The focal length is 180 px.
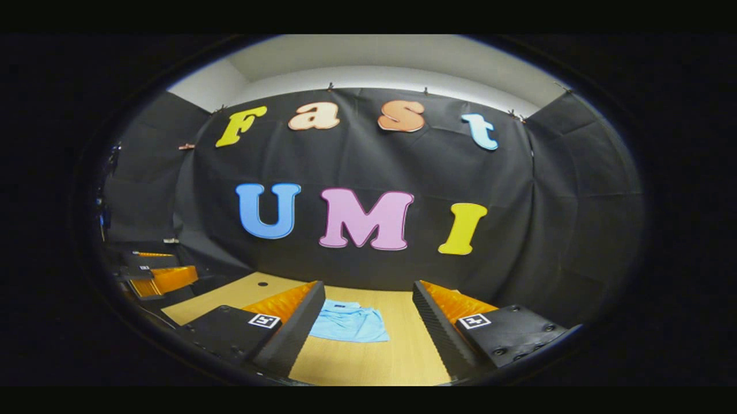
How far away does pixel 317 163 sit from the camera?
2.116 ft

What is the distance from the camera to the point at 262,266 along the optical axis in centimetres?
78.3

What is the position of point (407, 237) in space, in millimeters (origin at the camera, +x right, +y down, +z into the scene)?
(162, 77, 715)

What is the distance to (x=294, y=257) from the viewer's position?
760 mm

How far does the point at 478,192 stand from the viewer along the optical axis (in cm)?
64.8

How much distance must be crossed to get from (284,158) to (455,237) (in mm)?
843

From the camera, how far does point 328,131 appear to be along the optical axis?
60.7cm

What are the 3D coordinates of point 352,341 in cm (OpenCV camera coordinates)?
(-5.5, 46.5, 44.1)

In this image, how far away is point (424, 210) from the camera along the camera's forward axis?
2.238 feet

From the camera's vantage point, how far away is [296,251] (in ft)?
2.464

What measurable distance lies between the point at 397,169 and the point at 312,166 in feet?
1.118

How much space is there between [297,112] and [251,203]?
0.531 meters

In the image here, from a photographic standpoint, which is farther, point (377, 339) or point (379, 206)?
point (379, 206)

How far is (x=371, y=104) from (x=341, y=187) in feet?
1.469

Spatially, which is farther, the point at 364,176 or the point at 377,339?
the point at 364,176

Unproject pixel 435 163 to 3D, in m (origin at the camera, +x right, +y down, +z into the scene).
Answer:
(0.267, -0.264, 0.627)

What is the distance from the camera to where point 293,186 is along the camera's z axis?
671 millimetres

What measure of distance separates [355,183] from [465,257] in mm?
643

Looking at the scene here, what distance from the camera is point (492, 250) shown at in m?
0.719

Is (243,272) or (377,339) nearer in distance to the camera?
(377,339)

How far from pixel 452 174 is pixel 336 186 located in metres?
0.479
